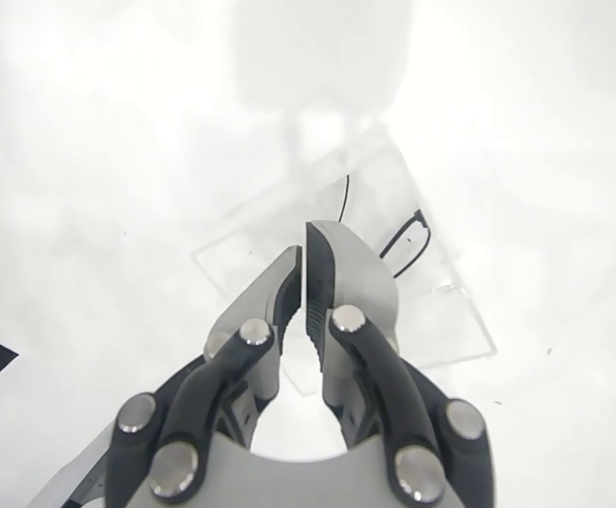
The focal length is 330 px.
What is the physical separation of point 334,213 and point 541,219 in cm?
9.0

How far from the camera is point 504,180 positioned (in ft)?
0.448

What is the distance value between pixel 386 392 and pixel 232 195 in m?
0.124

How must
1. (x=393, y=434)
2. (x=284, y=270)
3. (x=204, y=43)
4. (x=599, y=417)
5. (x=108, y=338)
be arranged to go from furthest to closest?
(x=108, y=338) > (x=599, y=417) > (x=204, y=43) > (x=284, y=270) > (x=393, y=434)

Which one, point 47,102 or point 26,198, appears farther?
point 26,198

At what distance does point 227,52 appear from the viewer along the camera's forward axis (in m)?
0.131

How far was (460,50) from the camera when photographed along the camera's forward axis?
11.7 cm

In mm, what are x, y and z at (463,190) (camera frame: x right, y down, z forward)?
(68, -28, 142)

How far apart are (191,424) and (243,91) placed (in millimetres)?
128

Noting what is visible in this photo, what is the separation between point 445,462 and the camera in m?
0.064

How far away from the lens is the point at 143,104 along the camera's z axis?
5.86 inches

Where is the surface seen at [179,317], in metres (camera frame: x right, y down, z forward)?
(-0.088, 0.043, 0.217)

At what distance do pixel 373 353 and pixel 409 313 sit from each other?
10.8 centimetres

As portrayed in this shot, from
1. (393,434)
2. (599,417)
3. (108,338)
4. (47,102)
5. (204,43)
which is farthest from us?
(108,338)

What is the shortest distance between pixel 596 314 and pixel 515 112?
0.107m

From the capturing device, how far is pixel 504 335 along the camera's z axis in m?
0.174

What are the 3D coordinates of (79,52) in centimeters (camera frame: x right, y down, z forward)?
(-10.6, -9.3, 14.2)

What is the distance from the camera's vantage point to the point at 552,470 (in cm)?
21.7

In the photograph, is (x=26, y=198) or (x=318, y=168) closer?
(x=318, y=168)

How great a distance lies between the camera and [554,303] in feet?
0.525

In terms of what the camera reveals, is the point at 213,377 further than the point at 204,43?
No

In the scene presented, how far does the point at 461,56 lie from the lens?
0.118m

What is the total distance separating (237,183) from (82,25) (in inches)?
3.74
